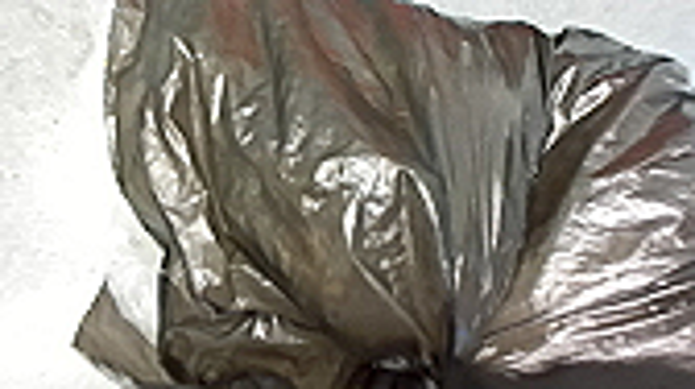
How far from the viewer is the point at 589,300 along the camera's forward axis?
119mm

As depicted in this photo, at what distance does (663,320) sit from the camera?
0.12 m

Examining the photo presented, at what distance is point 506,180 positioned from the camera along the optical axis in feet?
0.41

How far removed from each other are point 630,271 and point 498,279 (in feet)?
0.14

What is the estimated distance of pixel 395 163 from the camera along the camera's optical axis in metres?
0.12

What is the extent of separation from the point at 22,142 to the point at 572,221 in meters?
0.76

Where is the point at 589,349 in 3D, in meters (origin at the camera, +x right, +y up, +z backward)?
(0.077, -0.049, -0.119)

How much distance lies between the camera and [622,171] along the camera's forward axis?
0.405ft

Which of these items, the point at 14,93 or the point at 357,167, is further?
the point at 14,93

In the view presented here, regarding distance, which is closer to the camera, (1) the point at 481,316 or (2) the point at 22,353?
(1) the point at 481,316

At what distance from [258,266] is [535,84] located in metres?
0.12

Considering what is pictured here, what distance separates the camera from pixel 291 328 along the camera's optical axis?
0.475 ft

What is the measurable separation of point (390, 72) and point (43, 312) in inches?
30.73

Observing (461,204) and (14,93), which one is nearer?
(461,204)

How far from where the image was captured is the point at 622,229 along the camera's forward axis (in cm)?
12.1

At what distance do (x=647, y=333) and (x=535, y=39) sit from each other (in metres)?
0.11

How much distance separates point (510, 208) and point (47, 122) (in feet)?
2.39

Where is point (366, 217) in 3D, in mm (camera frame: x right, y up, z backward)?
(6, -7, -122)

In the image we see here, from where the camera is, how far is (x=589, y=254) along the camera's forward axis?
12.0 centimetres

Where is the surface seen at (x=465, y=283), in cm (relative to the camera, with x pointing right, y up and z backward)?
(3.6, -2.7, -11.6)

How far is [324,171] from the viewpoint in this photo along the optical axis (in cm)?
12.6
